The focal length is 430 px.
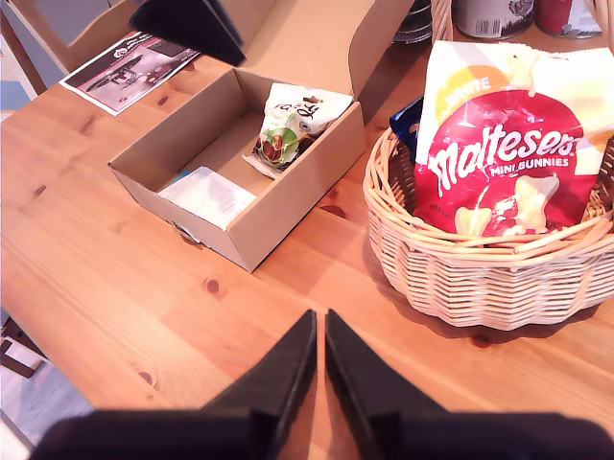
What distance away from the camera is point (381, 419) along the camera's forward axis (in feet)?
0.217

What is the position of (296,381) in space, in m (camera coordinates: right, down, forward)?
(-0.003, 0.030, 0.088)

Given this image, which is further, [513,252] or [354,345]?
[513,252]

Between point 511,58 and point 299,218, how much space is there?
25.3cm

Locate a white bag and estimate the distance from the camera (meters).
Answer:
[210,194], 0.507 meters

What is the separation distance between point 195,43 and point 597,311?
35.9 centimetres

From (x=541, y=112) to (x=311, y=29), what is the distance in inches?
13.56

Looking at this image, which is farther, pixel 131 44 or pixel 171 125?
pixel 131 44

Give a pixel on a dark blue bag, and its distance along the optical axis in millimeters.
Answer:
[407,120], 327 millimeters

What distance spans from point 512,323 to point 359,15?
14.54 inches

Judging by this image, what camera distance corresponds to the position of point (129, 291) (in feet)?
1.473

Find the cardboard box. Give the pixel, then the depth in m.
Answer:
[288, 206], 0.428 m

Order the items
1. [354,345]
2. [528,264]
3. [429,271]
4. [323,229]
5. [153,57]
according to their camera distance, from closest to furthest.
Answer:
[354,345] → [528,264] → [429,271] → [323,229] → [153,57]

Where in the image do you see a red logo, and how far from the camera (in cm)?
(507, 145), 26.2 cm

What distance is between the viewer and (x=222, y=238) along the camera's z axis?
395 millimetres

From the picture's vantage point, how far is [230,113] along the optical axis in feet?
1.886

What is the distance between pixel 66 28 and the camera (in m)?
0.771

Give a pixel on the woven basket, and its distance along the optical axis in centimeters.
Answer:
[479, 278], 26.7 centimeters

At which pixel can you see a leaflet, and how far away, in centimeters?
(129, 66), 76.8 centimeters

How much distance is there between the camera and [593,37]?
0.534 m

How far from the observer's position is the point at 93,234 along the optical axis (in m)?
0.518

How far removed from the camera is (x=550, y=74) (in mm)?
249

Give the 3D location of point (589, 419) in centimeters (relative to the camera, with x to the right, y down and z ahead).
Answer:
(18.4, 12.5, 29.0)
